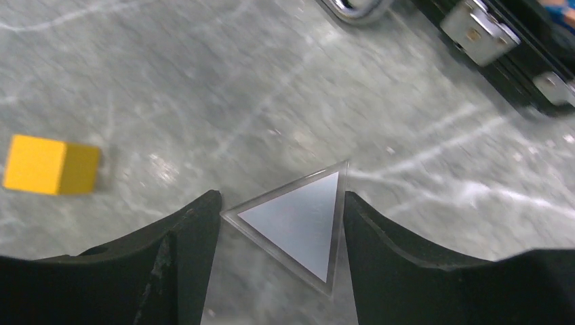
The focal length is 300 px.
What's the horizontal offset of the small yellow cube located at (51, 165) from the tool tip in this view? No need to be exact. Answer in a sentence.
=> Centering the tool tip on the small yellow cube located at (51, 165) calls for a sideways translation of 4 inches to the left.
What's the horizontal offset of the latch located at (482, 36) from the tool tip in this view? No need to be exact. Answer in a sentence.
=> Centering the tool tip on the latch located at (482, 36) calls for a sideways translation of 4 inches to the right.
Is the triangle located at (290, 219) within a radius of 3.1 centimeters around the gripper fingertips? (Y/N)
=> Y
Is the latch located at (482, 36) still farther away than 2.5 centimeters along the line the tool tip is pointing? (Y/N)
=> Y
